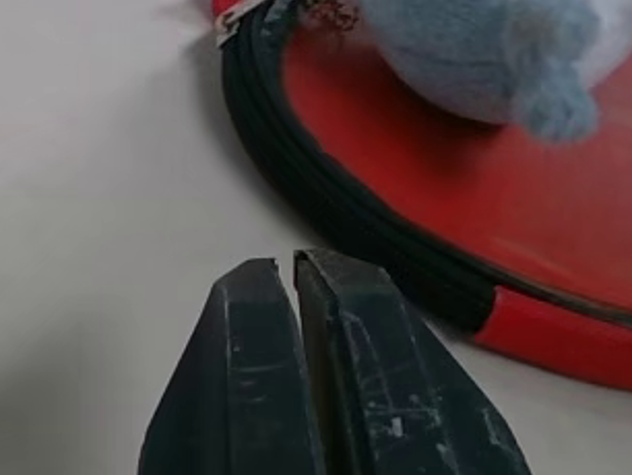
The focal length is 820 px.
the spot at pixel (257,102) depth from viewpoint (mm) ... 204
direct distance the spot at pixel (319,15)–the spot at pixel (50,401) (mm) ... 139
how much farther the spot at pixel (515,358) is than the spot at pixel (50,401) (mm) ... 46
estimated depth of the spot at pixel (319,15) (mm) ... 235
